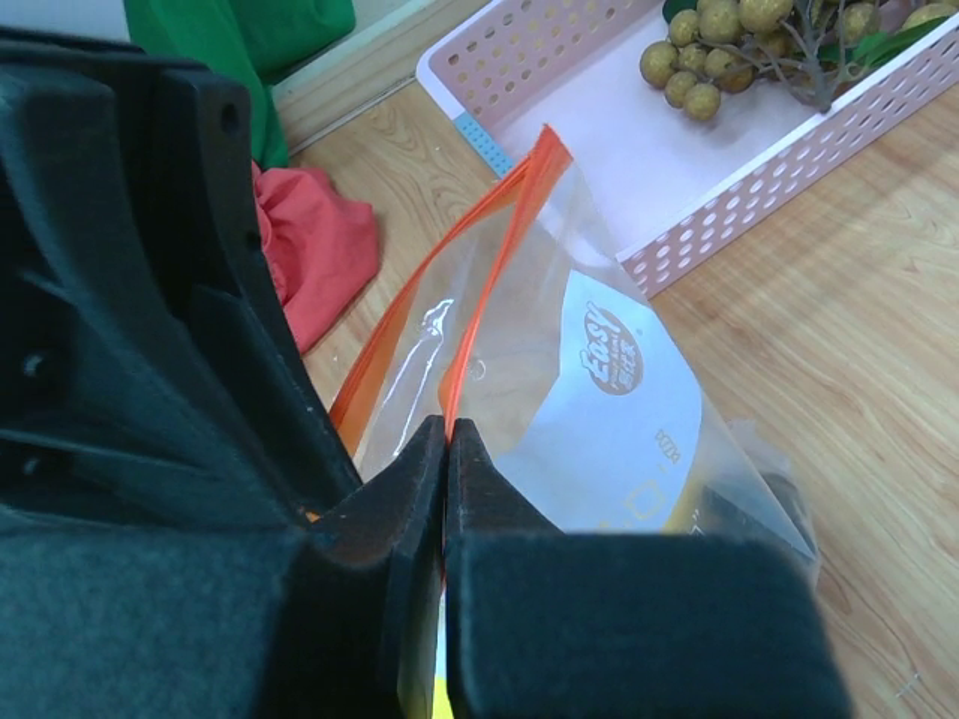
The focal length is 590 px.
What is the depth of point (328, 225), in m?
0.42
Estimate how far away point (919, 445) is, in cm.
28.9
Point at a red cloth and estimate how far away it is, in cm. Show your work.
Pixel: (321, 250)
Opposite edges: (308, 168), (333, 322)
Size in pixels = √((333 - 308)² + (322 - 168)²) = 156 px
Physical size ≈ 11.6 cm
Depth = focal length × physical size / size in pixels = 590 × 11.6 / 156 = 43.9 cm
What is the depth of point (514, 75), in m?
0.42
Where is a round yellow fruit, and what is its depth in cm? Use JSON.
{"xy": [657, 63], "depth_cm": 38.6}
